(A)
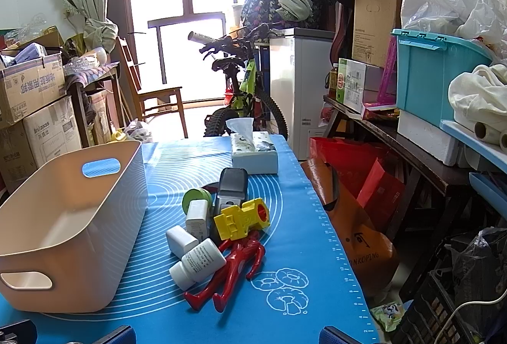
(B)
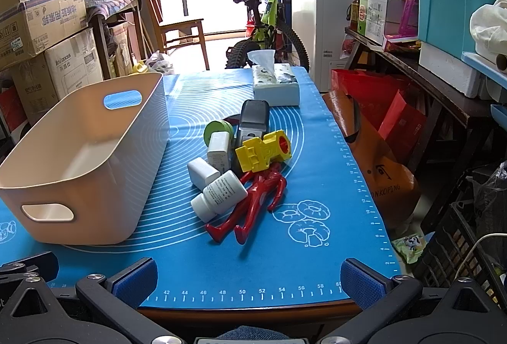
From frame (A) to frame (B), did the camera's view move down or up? down
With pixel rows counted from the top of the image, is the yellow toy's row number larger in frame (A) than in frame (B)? yes
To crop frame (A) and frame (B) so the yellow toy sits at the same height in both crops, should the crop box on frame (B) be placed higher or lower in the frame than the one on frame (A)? higher
